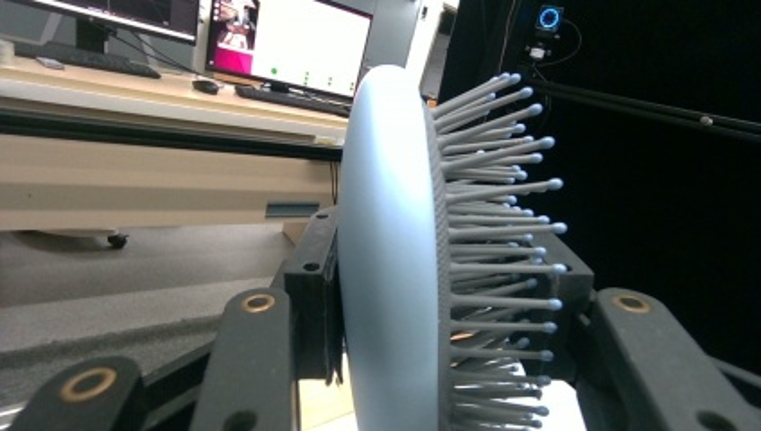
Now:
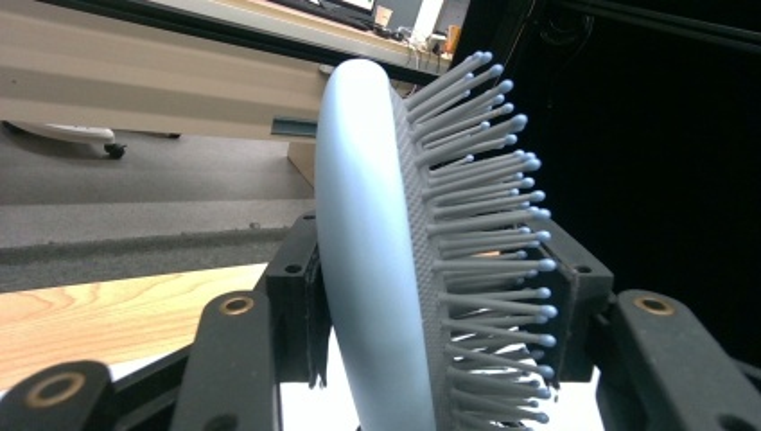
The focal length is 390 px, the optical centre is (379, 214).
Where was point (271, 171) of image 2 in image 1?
[268, 247]
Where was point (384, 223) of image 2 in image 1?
moved
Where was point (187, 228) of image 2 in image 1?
[187, 314]
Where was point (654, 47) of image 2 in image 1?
[606, 121]
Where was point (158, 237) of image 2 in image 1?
[159, 326]
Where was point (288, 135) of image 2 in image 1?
[281, 217]
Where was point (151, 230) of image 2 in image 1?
[152, 319]
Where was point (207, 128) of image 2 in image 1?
[205, 218]
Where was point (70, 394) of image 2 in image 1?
on the gripper
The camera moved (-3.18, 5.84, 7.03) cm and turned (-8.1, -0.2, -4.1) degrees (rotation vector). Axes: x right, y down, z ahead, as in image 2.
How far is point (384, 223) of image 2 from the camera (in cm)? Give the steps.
In image 1: it moved, so can't triangulate
Depth ≈ 6.8 cm
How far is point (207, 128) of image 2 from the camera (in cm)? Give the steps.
In image 1: (205, 218)
Lens distortion: small
With the camera's turn undone = (205, 218) rotated by (8.1, 0.2, 4.1) degrees = (207, 150)
Disparity in y = 150 - 128 = 22 px
Pixels from centre = 150 - 214 = -64 px
Depth = (focal length × move down - pixels from centre × move ahead) / disparity = (390 × 5.84 - (-64) × 7.03) / 22 = (2277.6 - (-449.92)) / 22 = 2727.52 / 22 = 124.0 cm
